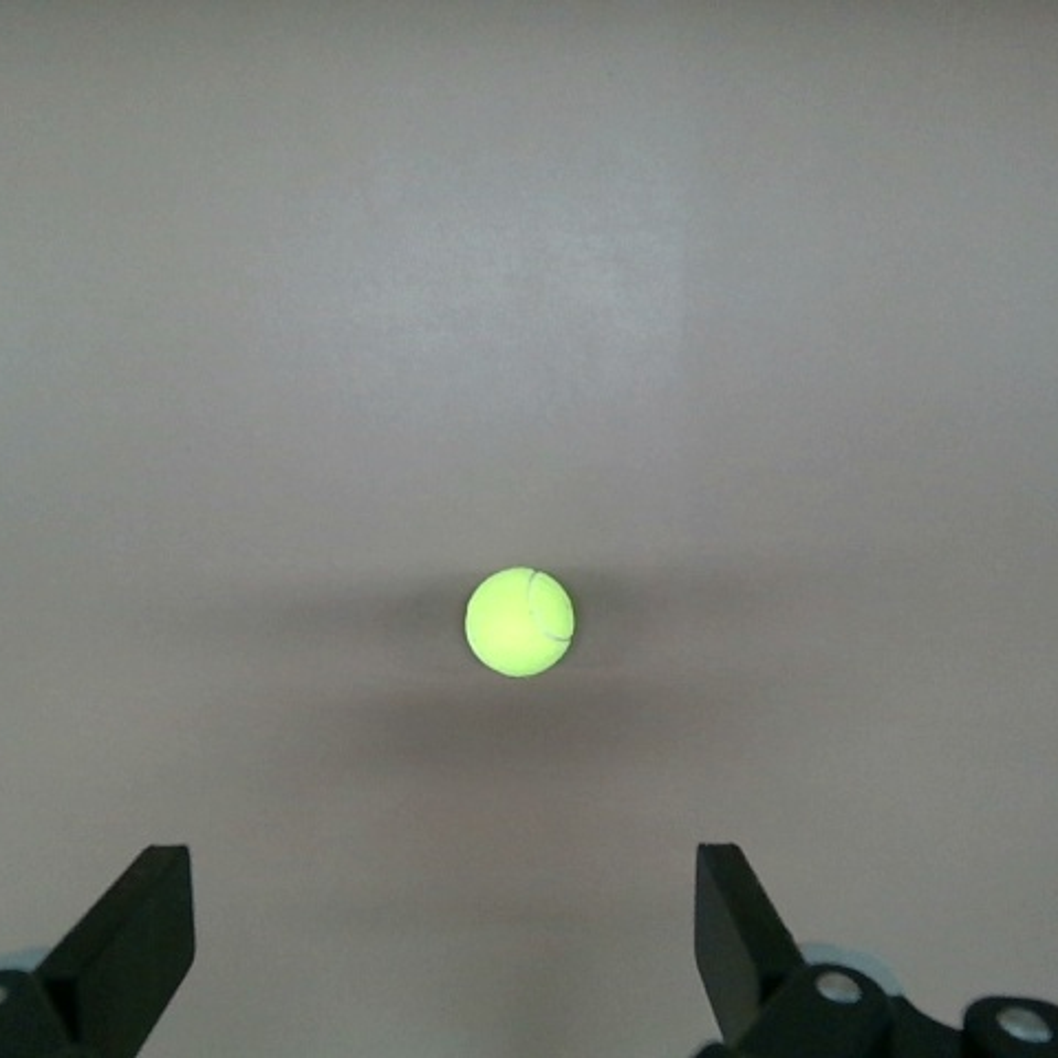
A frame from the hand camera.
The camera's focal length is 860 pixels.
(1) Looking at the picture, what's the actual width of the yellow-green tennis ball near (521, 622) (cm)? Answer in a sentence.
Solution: The yellow-green tennis ball near (521, 622) is roughly 6 centimetres across.
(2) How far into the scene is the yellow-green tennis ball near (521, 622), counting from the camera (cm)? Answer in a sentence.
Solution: The estimated depth of the yellow-green tennis ball near (521, 622) from the camera is 49 centimetres.
